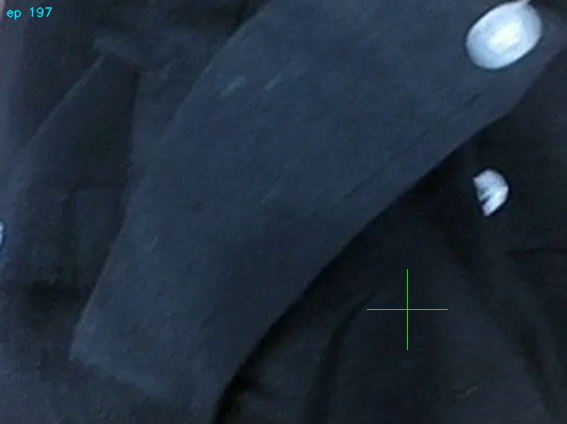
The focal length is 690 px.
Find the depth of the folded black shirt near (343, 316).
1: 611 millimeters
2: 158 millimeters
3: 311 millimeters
2: 158 millimeters
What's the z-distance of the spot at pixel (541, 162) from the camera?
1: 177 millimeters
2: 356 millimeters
1: 177 millimeters
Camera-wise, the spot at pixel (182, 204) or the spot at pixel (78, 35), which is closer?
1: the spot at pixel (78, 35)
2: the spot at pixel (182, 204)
2: the spot at pixel (182, 204)
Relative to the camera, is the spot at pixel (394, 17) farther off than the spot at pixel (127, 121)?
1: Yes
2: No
2: No
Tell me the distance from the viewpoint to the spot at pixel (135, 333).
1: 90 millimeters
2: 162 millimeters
2: 162 millimeters
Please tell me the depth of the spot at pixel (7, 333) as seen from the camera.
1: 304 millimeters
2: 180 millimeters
2: 180 millimeters
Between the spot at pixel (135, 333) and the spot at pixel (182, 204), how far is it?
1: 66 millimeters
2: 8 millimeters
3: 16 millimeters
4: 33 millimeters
4: 33 millimeters
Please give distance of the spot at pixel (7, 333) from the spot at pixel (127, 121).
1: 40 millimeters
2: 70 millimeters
2: 70 millimeters
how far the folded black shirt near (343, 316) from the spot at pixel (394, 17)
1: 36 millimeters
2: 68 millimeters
2: 68 millimeters
